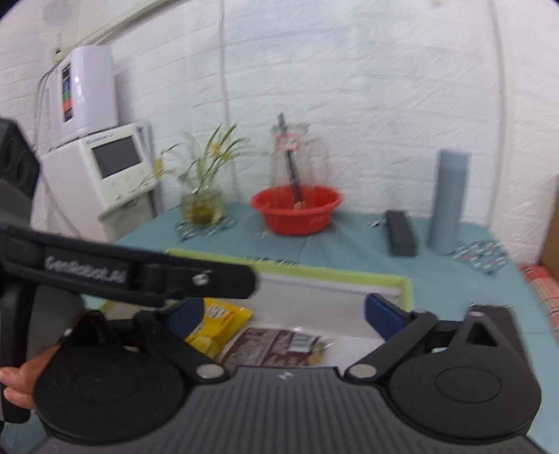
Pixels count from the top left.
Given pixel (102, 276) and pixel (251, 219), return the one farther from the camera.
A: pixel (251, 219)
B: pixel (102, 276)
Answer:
A
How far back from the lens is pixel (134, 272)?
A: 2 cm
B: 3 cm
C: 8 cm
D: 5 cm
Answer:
C
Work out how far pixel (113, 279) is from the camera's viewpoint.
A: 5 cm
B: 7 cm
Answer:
B
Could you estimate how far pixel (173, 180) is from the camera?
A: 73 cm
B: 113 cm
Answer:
A
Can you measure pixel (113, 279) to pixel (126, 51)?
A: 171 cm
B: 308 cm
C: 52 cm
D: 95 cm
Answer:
D
